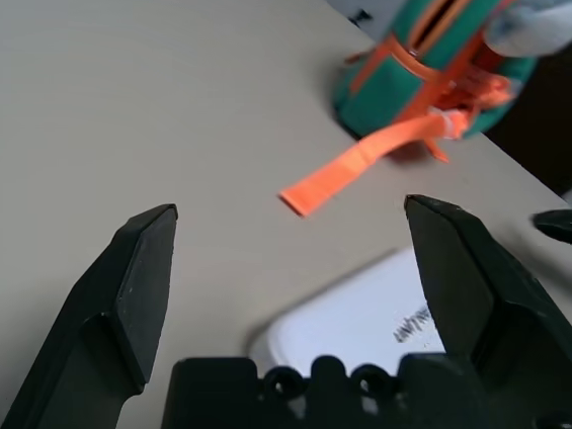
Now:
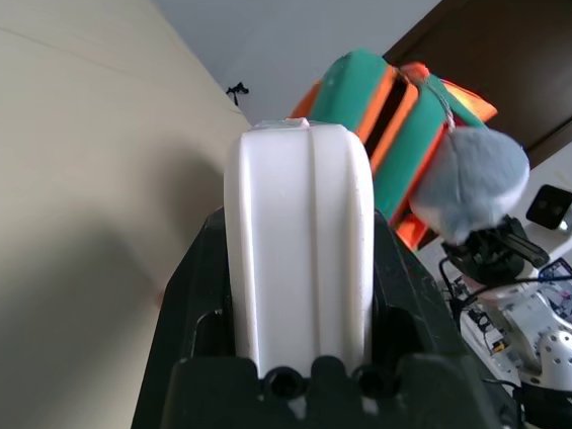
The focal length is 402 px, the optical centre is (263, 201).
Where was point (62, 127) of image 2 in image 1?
[187, 75]
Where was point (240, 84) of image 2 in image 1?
[362, 11]
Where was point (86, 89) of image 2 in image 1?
[203, 38]
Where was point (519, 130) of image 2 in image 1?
out of view
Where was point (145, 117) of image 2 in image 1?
[262, 55]
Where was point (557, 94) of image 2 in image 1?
out of view
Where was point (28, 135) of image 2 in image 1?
[160, 84]
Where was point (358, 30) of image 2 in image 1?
out of view
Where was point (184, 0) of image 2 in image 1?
out of view
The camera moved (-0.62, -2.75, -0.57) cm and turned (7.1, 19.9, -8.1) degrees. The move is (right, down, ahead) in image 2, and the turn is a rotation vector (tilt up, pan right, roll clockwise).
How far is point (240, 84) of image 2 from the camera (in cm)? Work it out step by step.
In image 1: (362, 11)
Lens distortion: small
Corrected for the turn = (362, 11) rotated by (-7.1, -19.9, 8.1) degrees = (240, 79)
Shift in y = 79 − 84 = -5 px, too small to triangulate
Depth by eye ≈ 268.2 cm
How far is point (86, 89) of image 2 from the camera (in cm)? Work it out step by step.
In image 1: (203, 38)
Lens distortion: small
Corrected for the turn = (203, 38) rotated by (-7.1, -19.9, 8.1) degrees = (76, 62)
Shift in y = 62 − 89 = -27 px
Pixels from centre = 62 − 201 = -139 px
Depth = (focal length × move down − pixels from centre × move ahead) ÷ shift = (402 × (-2.75) − (-139) × (-0.57)) ÷ (-27) = (-1105.5 − 79.23) ÷ (-27) = -1184.73 ÷ (-27) = 43.9 cm
